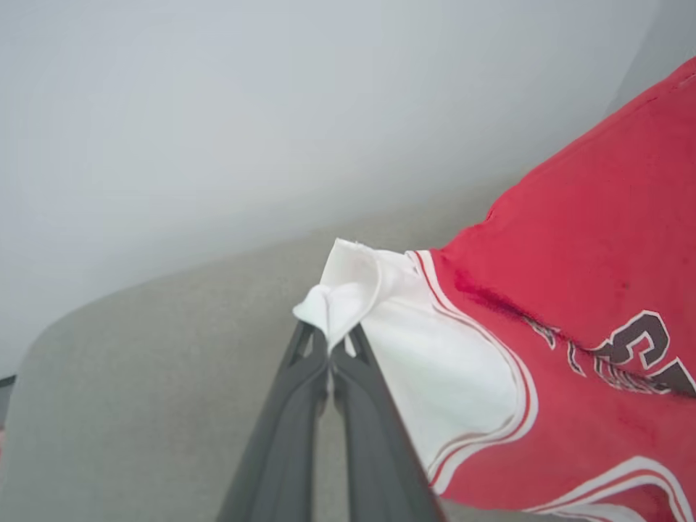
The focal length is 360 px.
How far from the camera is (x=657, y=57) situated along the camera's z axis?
53.7 cm

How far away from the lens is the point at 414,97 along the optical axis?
476 mm

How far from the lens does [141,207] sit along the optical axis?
1.562 feet

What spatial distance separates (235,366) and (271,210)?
0.931 ft

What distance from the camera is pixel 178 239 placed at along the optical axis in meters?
0.539

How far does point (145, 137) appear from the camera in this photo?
1.330 ft

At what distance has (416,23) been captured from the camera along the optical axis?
0.399 m

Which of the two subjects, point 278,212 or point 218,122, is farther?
point 278,212

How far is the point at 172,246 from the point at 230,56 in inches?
11.92

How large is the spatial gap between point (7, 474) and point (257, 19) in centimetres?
50.1

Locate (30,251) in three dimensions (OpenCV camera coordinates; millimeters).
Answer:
(-446, -12, 469)

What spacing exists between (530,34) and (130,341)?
60.6 cm

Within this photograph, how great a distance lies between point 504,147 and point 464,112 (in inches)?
4.97

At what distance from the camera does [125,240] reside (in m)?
0.507

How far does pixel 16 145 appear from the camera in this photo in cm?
36.2

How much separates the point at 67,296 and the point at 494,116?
0.736 metres

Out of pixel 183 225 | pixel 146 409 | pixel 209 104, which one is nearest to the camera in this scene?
pixel 146 409

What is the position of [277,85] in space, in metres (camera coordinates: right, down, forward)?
(-0.083, -0.207, 0.407)

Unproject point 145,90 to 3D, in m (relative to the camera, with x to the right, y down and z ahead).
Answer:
(-0.220, -0.185, 0.366)

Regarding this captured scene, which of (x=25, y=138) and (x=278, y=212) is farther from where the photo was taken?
(x=278, y=212)

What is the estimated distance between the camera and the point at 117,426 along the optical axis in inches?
12.34

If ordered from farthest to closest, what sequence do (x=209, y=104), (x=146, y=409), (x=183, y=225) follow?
(x=183, y=225)
(x=209, y=104)
(x=146, y=409)

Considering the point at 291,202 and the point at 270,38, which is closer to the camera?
the point at 270,38
